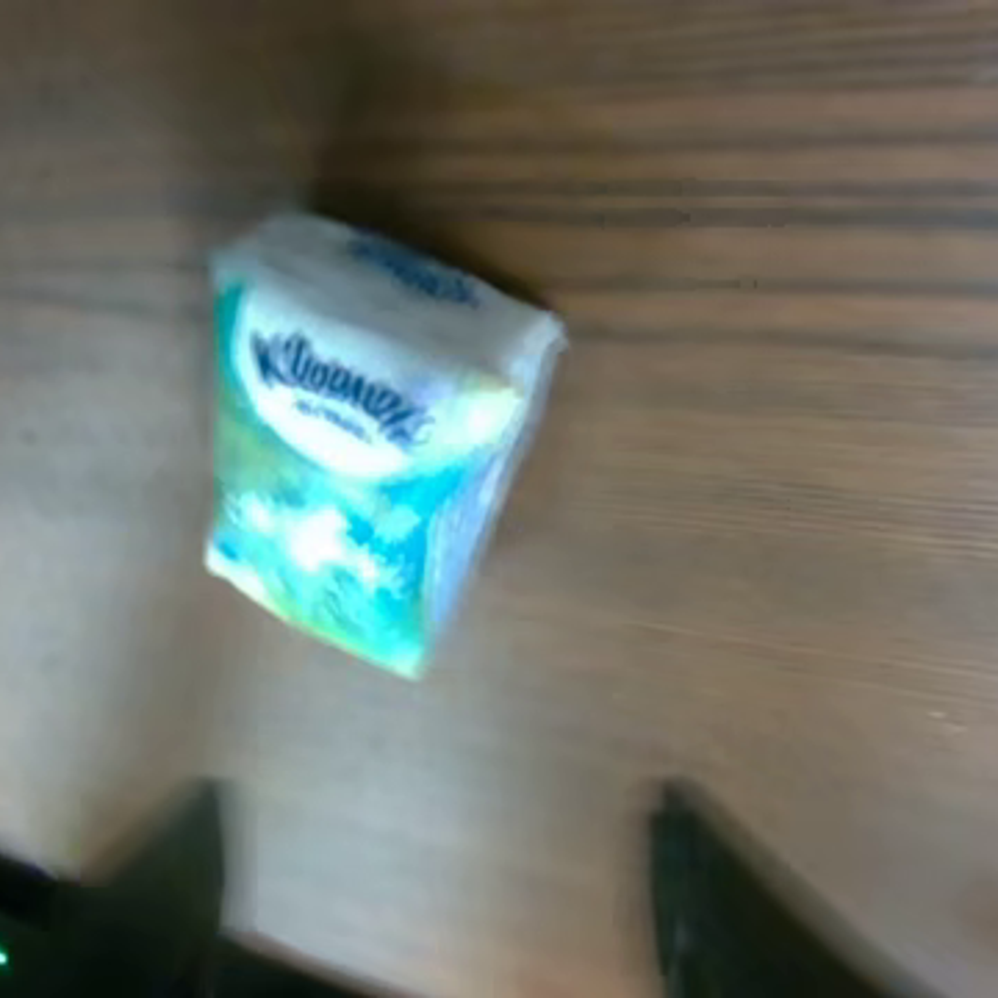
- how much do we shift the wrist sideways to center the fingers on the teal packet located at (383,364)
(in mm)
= left: 6
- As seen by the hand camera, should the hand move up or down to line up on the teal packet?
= up
